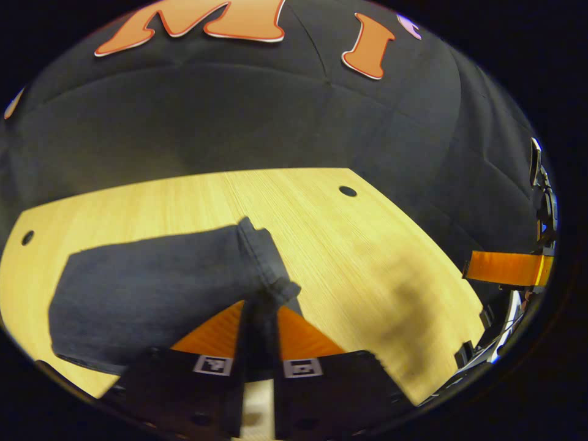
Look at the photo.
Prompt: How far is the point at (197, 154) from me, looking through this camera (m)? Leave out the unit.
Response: 0.288

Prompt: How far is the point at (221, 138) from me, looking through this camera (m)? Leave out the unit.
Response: 0.285

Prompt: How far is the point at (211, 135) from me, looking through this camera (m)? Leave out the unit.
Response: 0.272

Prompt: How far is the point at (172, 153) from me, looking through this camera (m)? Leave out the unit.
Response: 0.267

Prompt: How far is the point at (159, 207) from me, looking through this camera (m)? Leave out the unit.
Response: 0.247

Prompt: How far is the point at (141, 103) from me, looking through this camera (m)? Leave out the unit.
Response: 0.177

